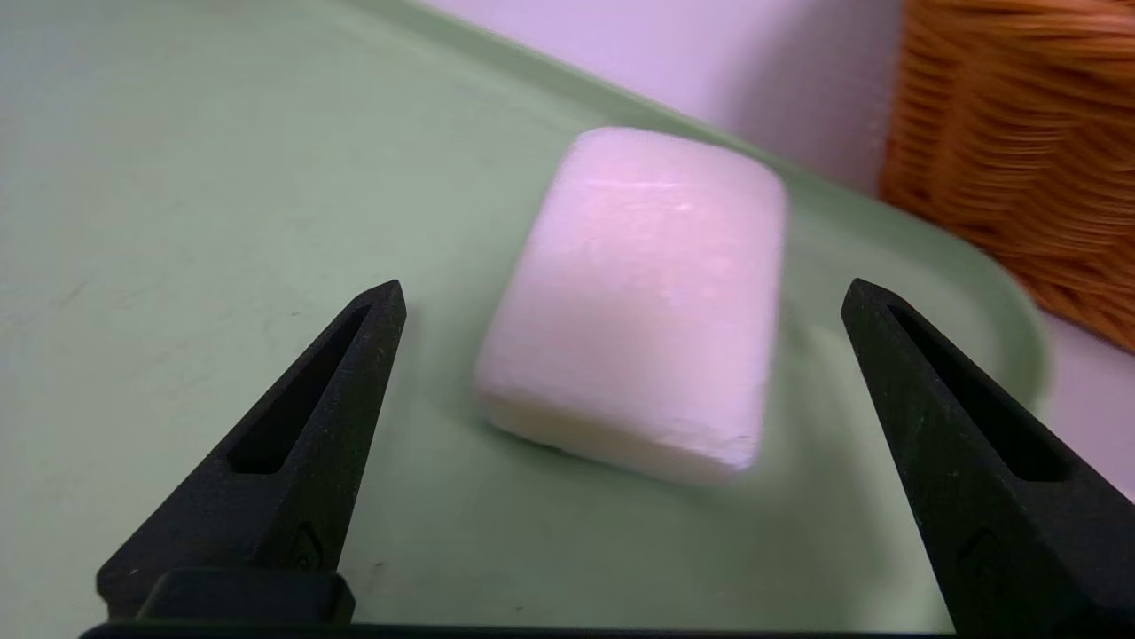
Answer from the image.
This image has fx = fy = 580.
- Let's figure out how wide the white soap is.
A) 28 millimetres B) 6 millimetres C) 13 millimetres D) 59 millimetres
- D
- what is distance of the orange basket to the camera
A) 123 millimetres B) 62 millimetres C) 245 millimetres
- A
